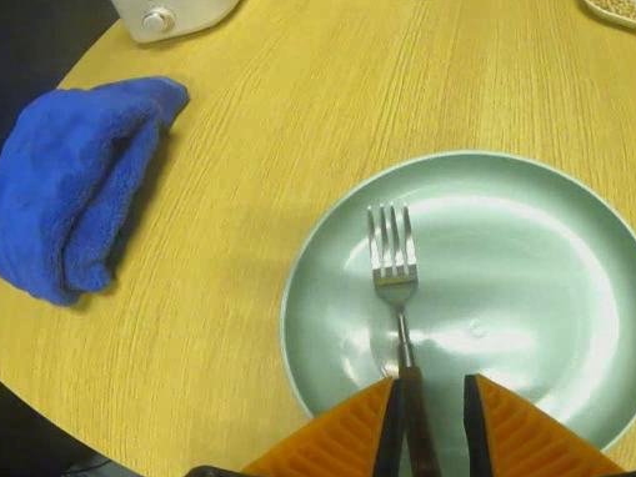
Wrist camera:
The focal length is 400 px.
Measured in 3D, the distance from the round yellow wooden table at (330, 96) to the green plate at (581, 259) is 21.9 cm.
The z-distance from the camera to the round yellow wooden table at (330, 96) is 28.7 cm.
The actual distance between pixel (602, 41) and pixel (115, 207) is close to 43.7 cm.
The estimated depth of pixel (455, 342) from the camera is 19.6 cm.
